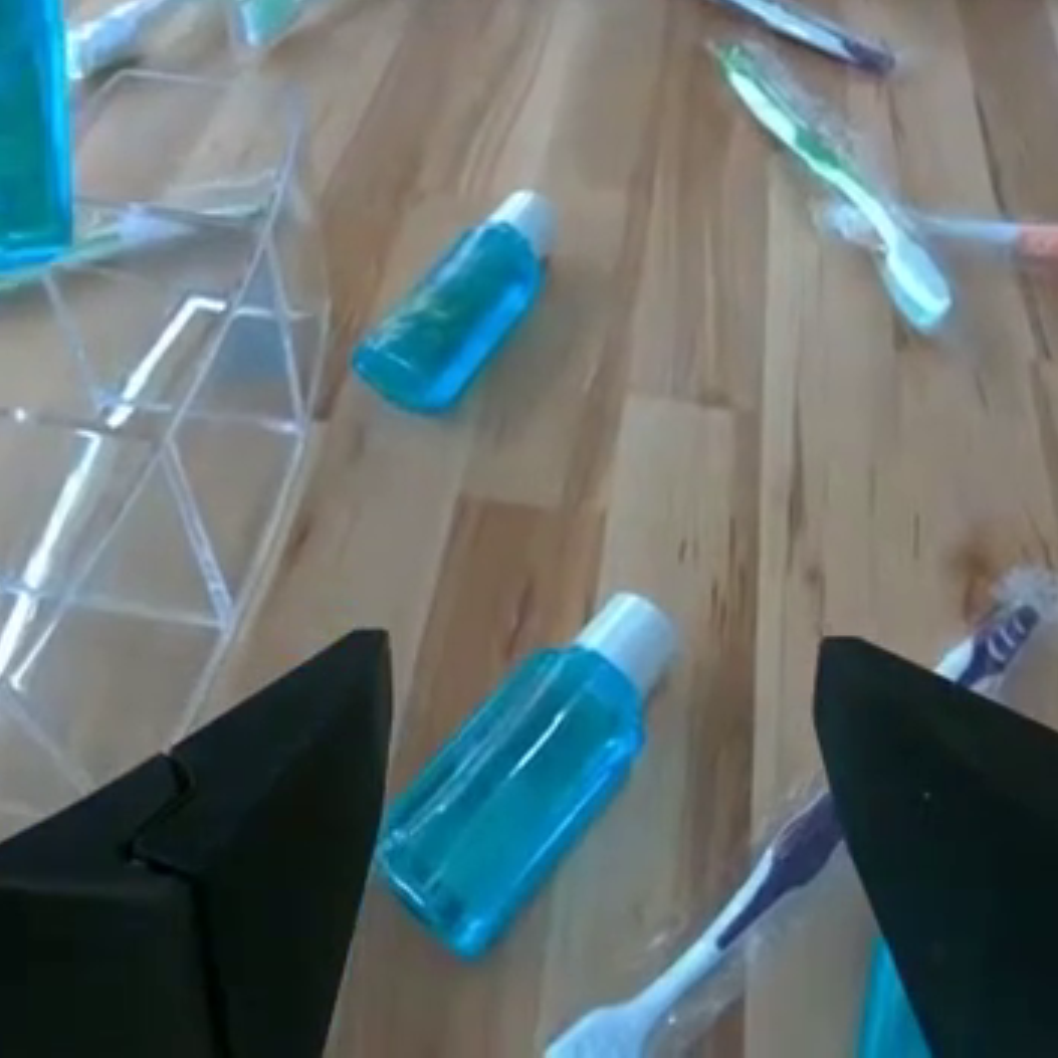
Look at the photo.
The loose bottle at (516,764) — how long is it?
9.6 cm

Quick check: width of the loose bottle at (516,764)?
3.7 cm

Which is nearer to the camera, would you say: the loose bottle at (516,764) or the toothbrushing station at (43,532)?
the loose bottle

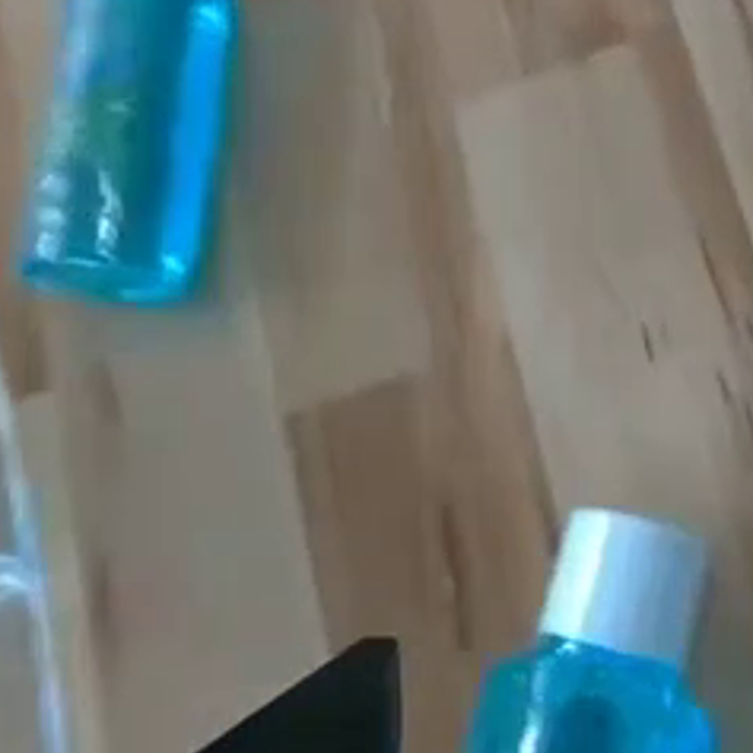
Quick check: width of the white cap at (627,586)?
2.3 cm

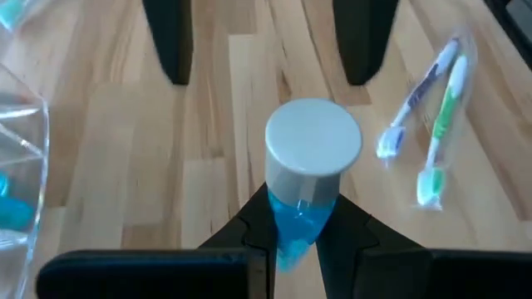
Quick check: width of the grey cap at (309,166)?
2.1 cm

